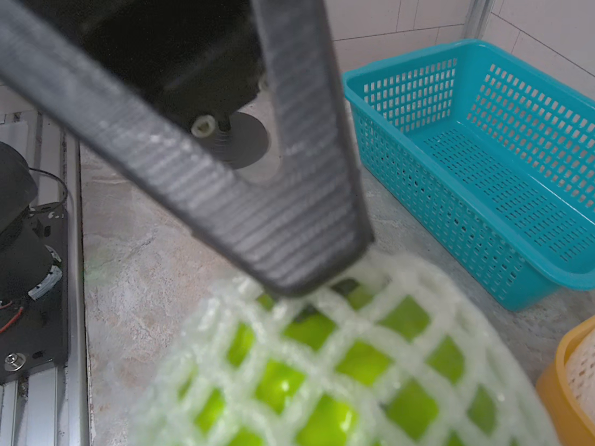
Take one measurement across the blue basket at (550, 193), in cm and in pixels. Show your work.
Actual size ≈ 25.1 cm
Edges: (432, 233), (575, 92)
Size in the image = √((575 − 432)² + (233 − 92)²) = 201 px
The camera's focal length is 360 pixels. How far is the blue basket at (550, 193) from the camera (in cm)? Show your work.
Depth = focal length × actual size / size in the image = 360 × 25.1 / 201 = 45.0 cm
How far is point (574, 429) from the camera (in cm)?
27.4
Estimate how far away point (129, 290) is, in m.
0.380
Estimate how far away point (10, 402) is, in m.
0.306
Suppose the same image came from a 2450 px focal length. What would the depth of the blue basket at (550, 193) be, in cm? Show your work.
Depth = focal length × actual size / size in the image = 2450 × 25.1 / 201 = 305.9 cm
